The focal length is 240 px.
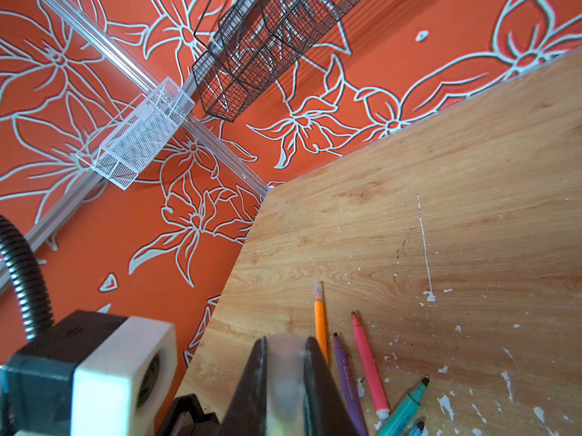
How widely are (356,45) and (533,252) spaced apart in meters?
0.437

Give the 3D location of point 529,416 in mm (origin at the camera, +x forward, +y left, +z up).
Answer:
(214, -200, -156)

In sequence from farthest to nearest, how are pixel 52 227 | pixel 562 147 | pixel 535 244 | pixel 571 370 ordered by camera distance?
pixel 52 227, pixel 562 147, pixel 535 244, pixel 571 370

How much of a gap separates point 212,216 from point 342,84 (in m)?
0.524

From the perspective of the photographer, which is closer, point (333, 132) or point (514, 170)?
point (514, 170)

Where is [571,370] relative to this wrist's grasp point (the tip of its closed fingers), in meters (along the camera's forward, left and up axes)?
(0.117, -0.237, -0.071)

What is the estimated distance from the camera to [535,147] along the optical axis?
0.329 metres

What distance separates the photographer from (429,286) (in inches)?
12.86

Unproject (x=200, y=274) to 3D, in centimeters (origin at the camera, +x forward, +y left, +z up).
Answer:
(73.3, 27.3, -15.7)

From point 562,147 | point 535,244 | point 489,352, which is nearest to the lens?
point 489,352

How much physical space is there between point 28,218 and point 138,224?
0.672 ft

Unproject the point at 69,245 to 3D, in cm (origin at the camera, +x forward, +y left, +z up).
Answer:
(54.2, 50.0, -5.7)

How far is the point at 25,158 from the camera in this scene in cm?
51.5

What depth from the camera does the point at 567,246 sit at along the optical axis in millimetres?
254

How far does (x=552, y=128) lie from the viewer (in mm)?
327

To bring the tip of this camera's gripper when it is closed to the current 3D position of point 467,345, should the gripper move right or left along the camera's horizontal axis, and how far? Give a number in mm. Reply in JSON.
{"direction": "right", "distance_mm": 191}

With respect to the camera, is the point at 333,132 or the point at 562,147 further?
the point at 333,132

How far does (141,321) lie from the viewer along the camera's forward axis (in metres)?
0.106

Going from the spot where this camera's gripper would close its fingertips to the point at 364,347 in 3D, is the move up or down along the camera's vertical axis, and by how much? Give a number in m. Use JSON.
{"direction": "down", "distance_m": 0.113}

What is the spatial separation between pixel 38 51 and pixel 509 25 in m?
0.972

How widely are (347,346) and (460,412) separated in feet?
0.467

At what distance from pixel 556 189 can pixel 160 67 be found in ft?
2.796

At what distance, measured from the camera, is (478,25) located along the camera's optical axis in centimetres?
40.4

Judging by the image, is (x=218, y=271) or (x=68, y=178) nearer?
(x=68, y=178)

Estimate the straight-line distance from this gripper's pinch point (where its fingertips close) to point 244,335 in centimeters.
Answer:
49.1

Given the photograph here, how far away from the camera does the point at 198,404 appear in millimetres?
163

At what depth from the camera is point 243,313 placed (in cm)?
58.5
